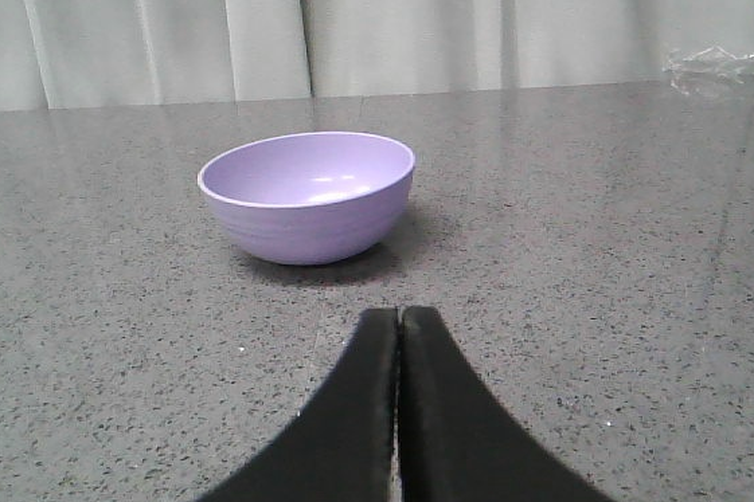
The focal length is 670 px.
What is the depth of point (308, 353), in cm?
32.8
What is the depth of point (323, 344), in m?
0.335
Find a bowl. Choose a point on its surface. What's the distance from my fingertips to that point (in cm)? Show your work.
Where the fingertips would meet: at (402, 355), depth ≈ 12.0 cm
Bowl: at (313, 177), depth ≈ 47.4 cm
Forward = object depth - fingertip depth = 47.4 - 12.0 = 35.4 cm
Right of the fingertips ≈ -6.3 cm
Down from the fingertips ≈ -3.8 cm
Distance = √(forward² + right² + down²) = √(35.4² + (-6.3)² + (-3.8)²) = 36.2 cm
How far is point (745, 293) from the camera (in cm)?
36.2
